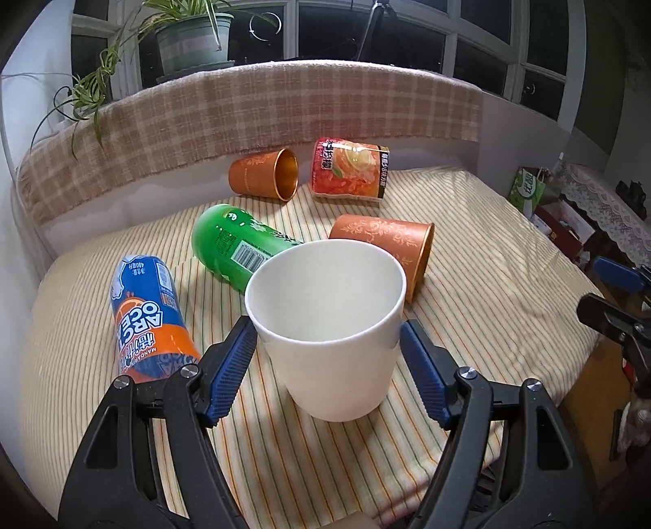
Using depth, how far is the spot at 381,399 from the spot at 437,242? Measure in m.

about 0.204 m

What's the distance to the spot at 202,144 from the camera position? Measure in m.

about 0.296 m

Could you estimate how far the spot at 381,399 is from the camera? Measure in m.

about 0.139 m

